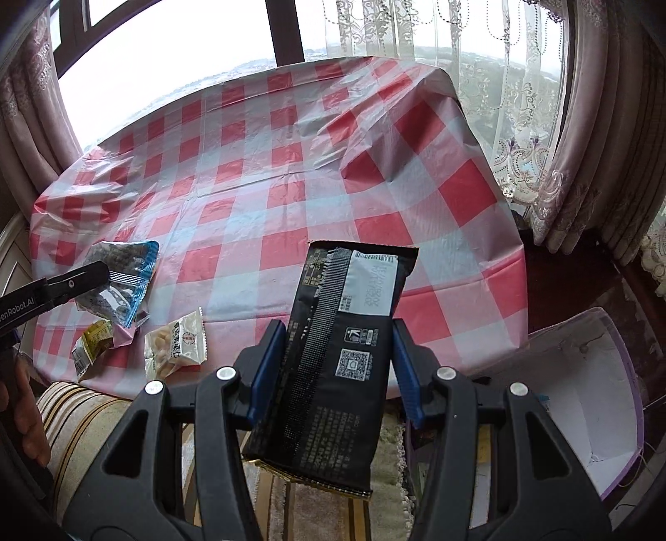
distance between the black pack seen at (x=345, y=354) and the spot at (x=421, y=278) ... 15 cm
the black pack seen at (x=345, y=354) observed depth ... 11 cm
the spot at (x=309, y=146) distance from lens ... 42 cm
the spot at (x=457, y=305) z distance from camera ... 21 cm
the spot at (x=350, y=166) depth value ... 36 cm
viewer distance to the spot at (x=393, y=343) ... 11 cm
spatial distance the spot at (x=244, y=273) to the spot at (x=305, y=367) ... 19 cm
